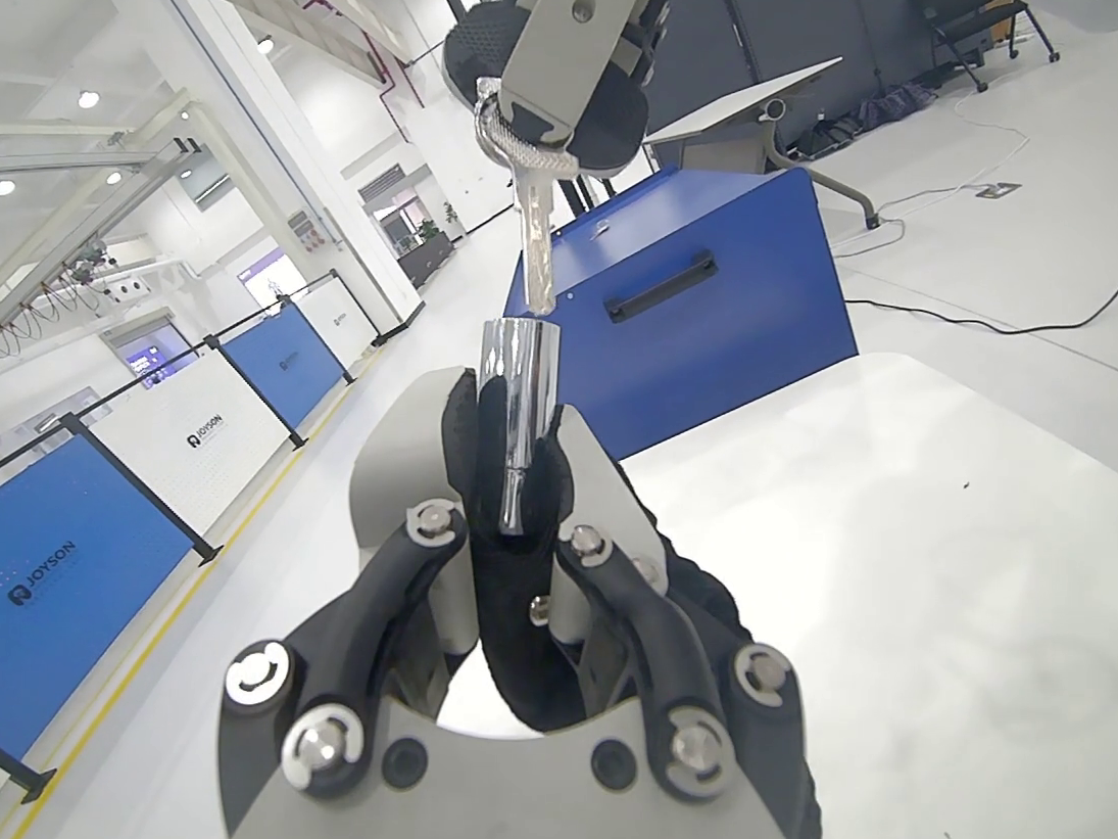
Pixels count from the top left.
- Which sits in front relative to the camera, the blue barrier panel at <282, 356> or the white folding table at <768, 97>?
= white folding table
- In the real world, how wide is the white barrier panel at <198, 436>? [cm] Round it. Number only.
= 94
